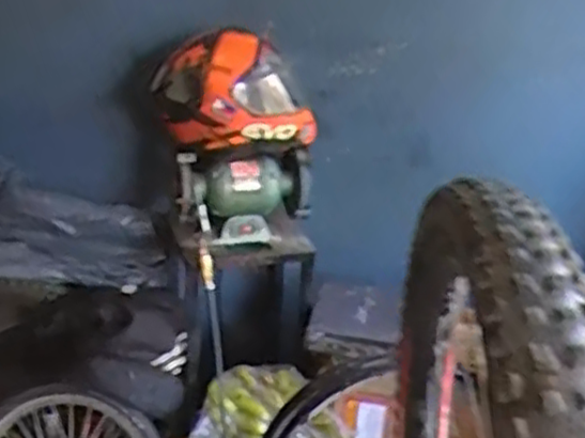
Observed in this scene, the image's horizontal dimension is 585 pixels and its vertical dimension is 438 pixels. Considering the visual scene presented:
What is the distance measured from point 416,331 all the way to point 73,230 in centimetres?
123.7

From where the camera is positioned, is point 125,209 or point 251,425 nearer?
point 251,425

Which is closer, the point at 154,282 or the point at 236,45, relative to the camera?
the point at 236,45

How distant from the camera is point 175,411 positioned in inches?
70.58

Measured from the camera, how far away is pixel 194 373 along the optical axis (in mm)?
1861

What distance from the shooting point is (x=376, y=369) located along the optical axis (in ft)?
5.40

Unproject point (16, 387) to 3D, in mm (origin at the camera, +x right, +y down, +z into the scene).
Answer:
(-722, 441, 2081)

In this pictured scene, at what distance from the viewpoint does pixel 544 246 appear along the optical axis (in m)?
0.48

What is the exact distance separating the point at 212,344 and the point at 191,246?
254 millimetres

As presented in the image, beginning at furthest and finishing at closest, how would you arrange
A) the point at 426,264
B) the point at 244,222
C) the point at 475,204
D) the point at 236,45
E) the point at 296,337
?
the point at 296,337
the point at 244,222
the point at 236,45
the point at 426,264
the point at 475,204

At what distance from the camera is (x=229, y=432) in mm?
1745

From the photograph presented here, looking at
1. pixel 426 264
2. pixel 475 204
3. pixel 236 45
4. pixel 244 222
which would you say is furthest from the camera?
pixel 244 222

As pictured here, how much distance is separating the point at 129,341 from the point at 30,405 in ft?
0.90

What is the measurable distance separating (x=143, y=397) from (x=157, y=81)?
0.70 meters

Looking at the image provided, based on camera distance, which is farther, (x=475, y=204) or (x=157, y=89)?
(x=157, y=89)

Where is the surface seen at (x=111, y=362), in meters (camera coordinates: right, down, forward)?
(-0.396, 0.315, 1.753)

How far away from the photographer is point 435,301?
33.43 inches

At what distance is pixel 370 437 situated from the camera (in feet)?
5.85

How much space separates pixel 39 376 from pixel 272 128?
2.962 ft

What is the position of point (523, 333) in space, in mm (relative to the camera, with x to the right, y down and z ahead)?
(117, 58, 415)

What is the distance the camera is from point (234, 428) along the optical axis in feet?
5.73

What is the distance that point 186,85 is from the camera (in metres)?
1.75

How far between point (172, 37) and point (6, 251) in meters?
0.65
